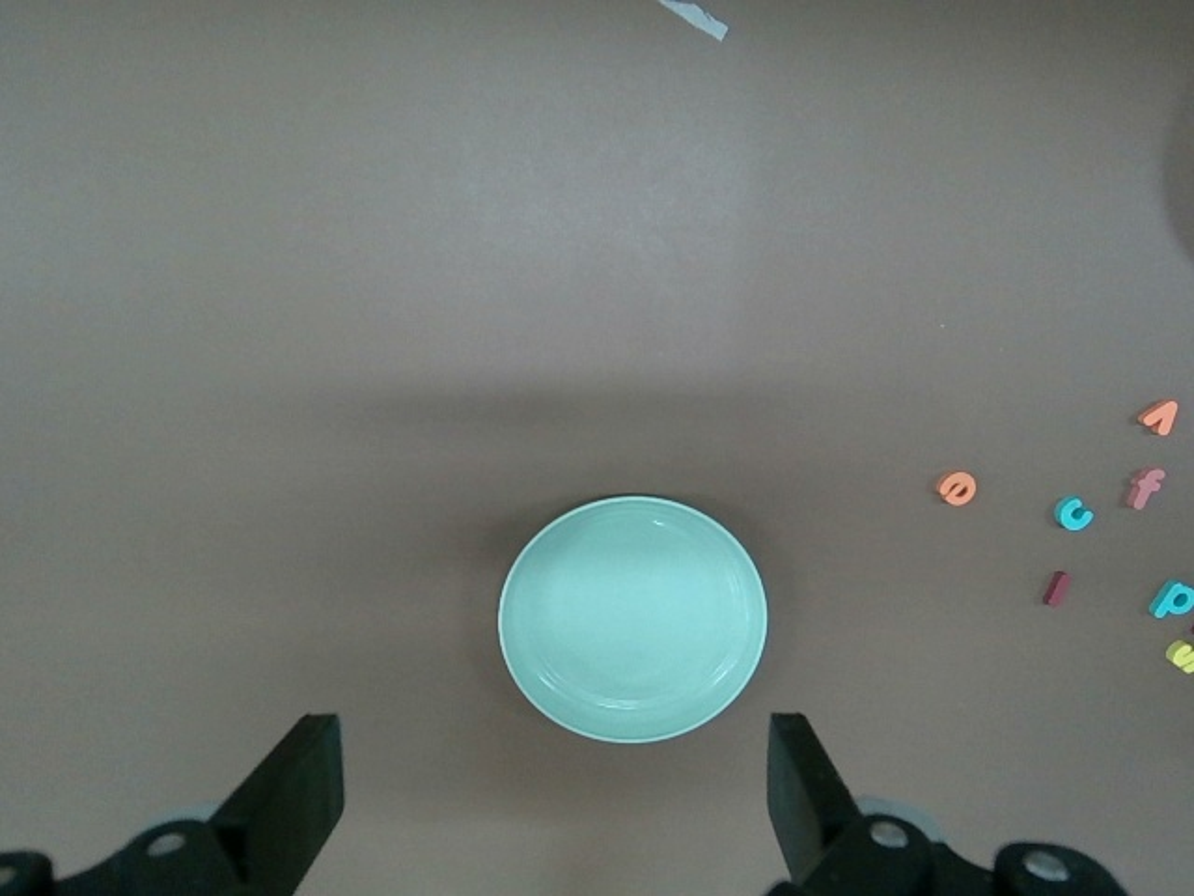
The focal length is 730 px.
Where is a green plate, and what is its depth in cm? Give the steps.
Pixel: (631, 615)
Edges: (499, 619), (765, 619)
Apparent span = 765 - 499 = 266 px
Actual span ~ 19.7 cm
Distance = focal length * actual span / apparent span = 730 * 19.7 / 266 = 54.1 cm
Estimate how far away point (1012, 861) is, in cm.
9.8
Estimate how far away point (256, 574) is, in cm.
54.0
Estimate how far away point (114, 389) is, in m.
0.506
